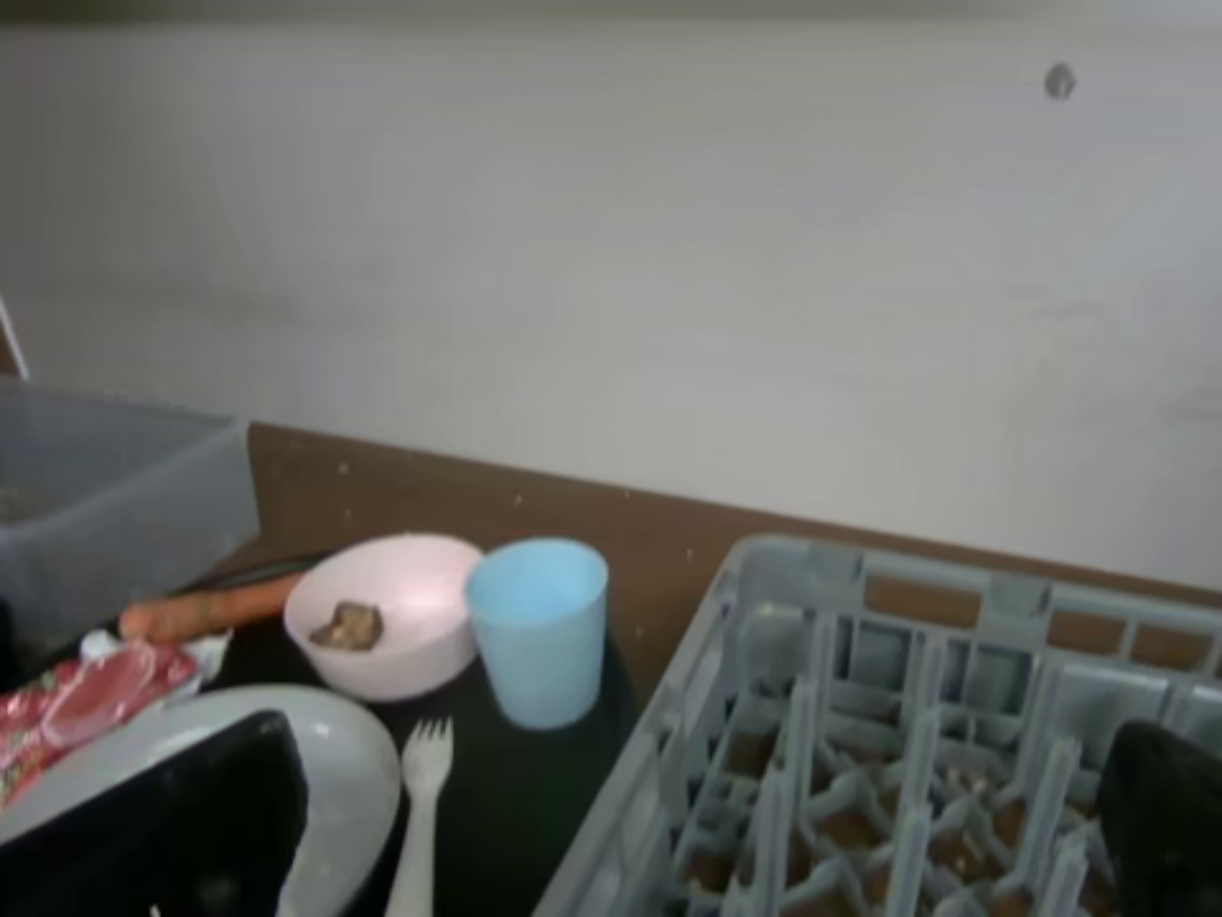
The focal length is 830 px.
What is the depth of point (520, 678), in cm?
43.5
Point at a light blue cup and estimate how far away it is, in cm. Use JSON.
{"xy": [535, 587], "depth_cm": 48.0}
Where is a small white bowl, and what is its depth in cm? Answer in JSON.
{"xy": [400, 574], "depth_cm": 54.2}
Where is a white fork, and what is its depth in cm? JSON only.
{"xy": [428, 752], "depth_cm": 43.0}
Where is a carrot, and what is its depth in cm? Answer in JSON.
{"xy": [174, 620], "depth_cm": 51.0}
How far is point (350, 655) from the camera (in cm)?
45.0
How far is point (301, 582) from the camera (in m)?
0.508
